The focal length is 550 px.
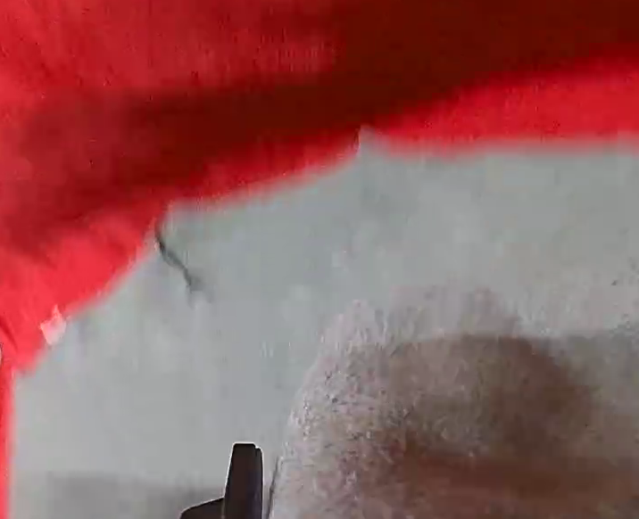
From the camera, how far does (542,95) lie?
222 mm

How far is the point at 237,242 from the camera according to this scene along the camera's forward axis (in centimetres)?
29.7

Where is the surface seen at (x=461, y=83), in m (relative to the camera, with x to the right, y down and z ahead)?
(0.062, -0.077, 0.228)

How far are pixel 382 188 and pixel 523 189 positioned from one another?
0.067 meters

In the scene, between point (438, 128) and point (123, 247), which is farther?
point (123, 247)

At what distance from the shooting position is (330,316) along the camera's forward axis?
247 mm

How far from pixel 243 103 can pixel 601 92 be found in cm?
16.2

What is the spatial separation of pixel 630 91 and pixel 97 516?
13.78 inches

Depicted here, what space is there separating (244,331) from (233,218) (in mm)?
67

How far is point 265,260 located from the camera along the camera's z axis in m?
0.281

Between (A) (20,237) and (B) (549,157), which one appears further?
(A) (20,237)

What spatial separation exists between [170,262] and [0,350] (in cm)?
34.0

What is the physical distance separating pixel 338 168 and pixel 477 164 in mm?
72

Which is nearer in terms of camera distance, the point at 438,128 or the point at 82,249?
the point at 438,128

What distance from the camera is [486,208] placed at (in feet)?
0.743

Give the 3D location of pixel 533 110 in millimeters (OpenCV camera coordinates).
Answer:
(94, -67, 224)

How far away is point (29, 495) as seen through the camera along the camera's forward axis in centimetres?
32.8

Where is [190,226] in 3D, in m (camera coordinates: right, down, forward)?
(-0.076, -0.020, 0.322)

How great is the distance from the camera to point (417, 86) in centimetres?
23.4

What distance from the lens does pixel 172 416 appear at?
279 millimetres

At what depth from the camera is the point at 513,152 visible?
0.227 metres
